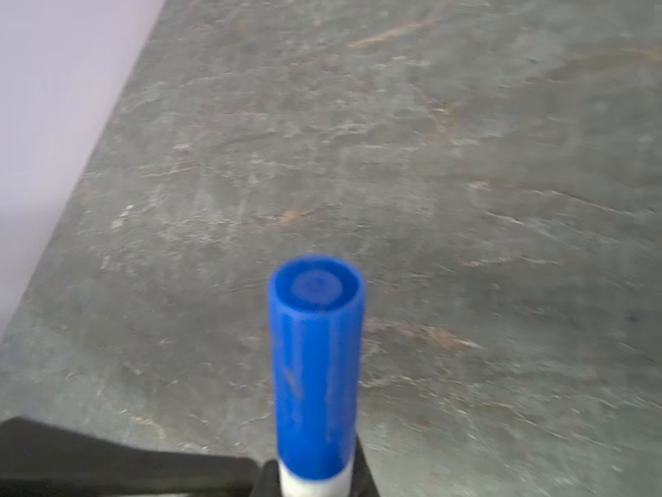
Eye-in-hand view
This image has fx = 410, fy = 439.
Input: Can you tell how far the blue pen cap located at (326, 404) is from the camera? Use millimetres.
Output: Approximately 58 mm.
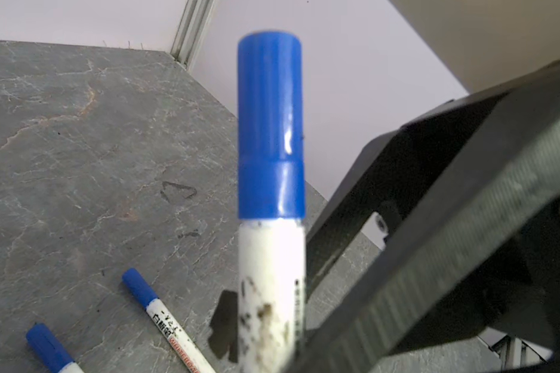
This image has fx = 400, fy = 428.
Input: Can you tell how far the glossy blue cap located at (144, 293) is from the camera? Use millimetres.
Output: Approximately 326 mm.
